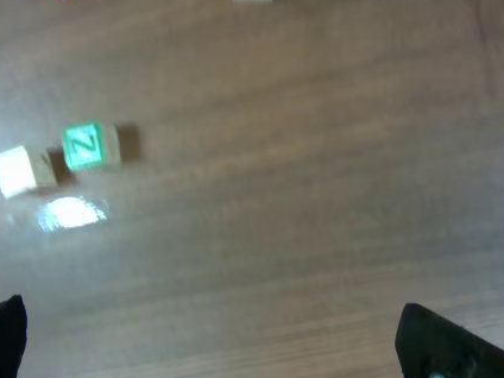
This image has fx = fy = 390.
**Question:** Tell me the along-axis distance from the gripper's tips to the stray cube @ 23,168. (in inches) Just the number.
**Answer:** 7.4

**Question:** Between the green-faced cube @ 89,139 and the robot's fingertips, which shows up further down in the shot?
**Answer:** the robot's fingertips

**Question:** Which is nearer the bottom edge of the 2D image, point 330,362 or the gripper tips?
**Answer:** point 330,362

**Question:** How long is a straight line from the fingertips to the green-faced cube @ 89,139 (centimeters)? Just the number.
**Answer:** 20.9

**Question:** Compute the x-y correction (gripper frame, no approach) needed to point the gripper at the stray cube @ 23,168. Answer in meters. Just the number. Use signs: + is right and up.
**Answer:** (-0.140, -0.039)

